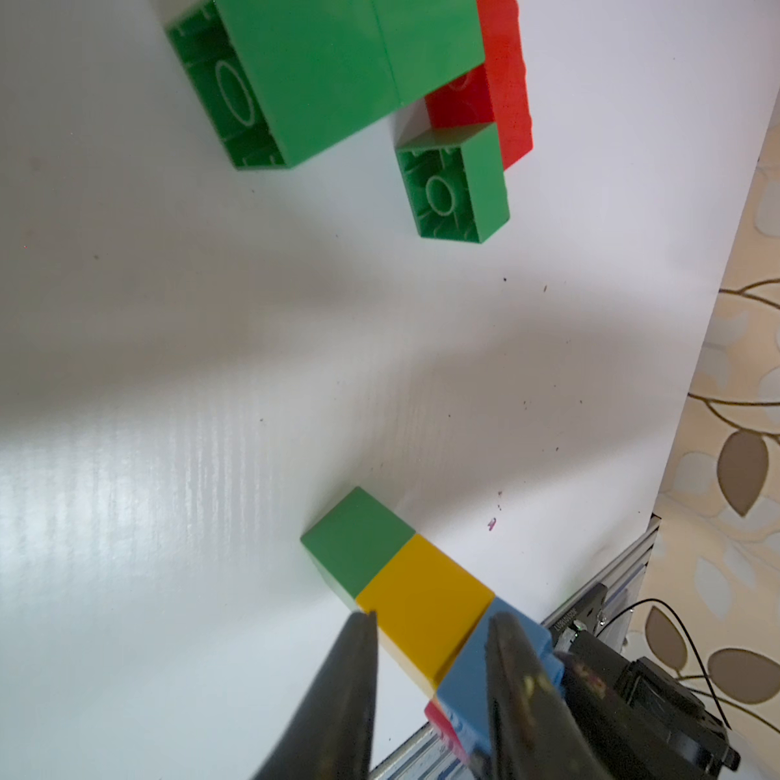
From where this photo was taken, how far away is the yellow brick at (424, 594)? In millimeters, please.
141 millimeters.

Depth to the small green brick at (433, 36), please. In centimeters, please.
11.7 centimeters.

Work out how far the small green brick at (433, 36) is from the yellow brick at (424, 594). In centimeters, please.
15.3 centimeters.

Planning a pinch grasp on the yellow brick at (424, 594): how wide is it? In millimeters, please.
36 millimeters.

